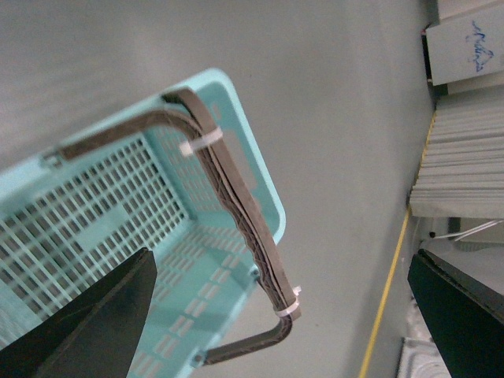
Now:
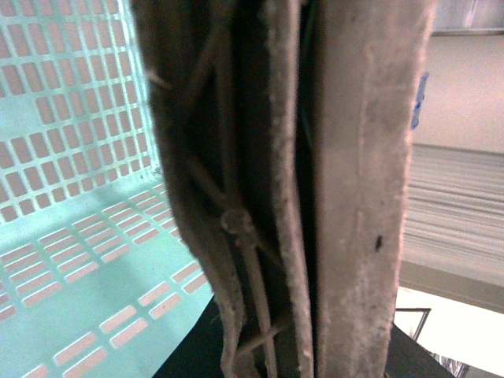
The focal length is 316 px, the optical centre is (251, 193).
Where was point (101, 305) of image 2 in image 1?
out of view
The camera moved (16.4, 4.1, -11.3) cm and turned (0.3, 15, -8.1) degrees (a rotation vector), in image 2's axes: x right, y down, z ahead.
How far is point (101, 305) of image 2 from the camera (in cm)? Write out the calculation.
Match in image 1: out of view, so can't triangulate
Depth ≈ 23.1 cm
